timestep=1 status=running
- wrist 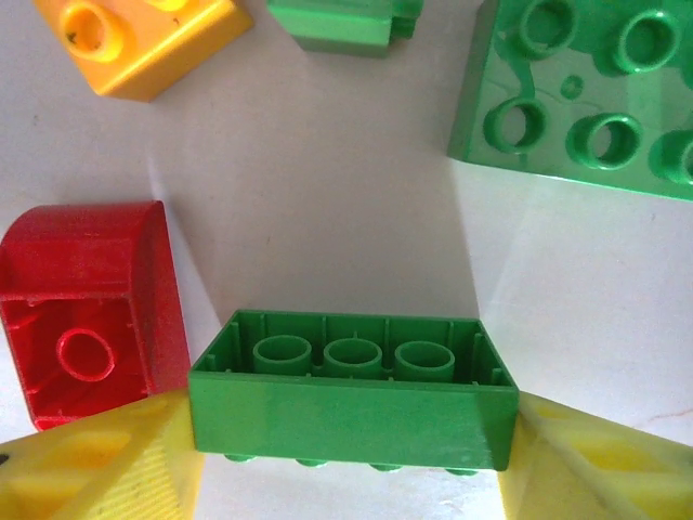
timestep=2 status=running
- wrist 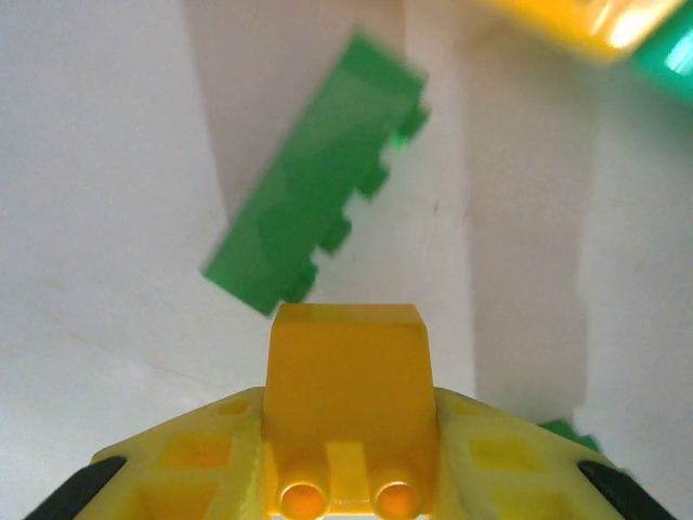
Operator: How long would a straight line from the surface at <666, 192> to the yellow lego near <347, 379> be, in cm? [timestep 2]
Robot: 11.2 cm
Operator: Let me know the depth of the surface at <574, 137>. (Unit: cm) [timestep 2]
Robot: 12.1 cm
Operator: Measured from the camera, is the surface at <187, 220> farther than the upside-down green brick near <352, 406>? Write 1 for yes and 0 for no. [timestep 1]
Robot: 1
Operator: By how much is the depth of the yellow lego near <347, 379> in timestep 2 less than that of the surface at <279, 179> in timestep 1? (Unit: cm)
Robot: 2.0 cm
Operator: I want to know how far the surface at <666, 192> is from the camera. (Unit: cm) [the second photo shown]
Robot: 12.4 cm
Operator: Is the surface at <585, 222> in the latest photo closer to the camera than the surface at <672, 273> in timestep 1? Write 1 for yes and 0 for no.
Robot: 0
